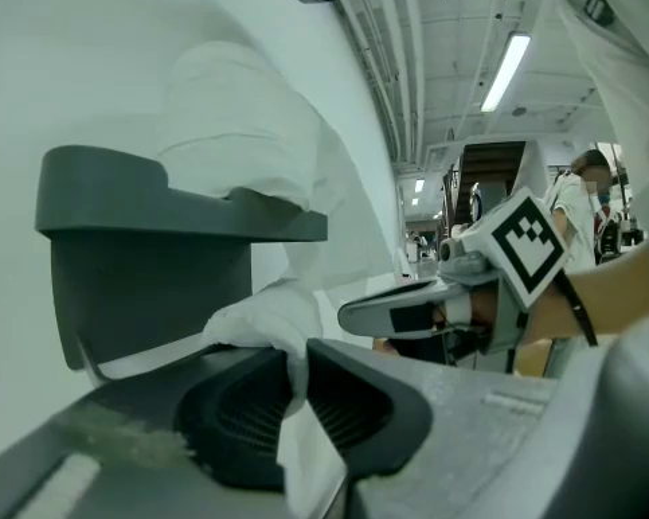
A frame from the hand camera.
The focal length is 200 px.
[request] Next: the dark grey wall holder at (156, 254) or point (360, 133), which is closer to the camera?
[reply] the dark grey wall holder at (156, 254)
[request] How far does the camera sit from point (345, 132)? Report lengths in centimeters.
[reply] 58.8 cm
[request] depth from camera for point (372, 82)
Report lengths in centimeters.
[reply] 149.8 cm
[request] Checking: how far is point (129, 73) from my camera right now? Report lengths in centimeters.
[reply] 6.5 cm
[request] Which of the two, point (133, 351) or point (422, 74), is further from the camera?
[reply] point (422, 74)
